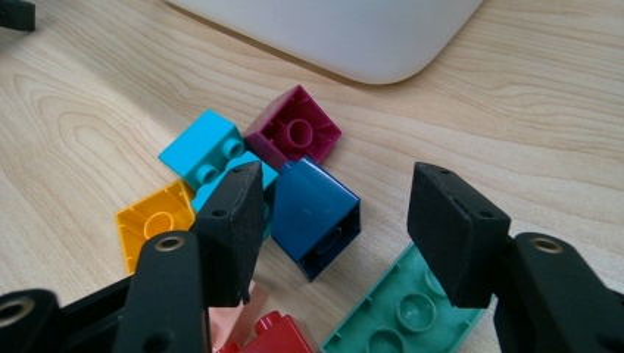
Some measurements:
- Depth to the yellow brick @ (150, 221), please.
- 13.3 cm.
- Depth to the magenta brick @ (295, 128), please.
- 14.9 cm.
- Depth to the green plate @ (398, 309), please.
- 10.9 cm.
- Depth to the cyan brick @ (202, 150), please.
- 13.5 cm.
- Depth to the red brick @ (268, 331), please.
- 9.6 cm.
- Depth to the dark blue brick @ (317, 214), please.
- 10.0 cm.
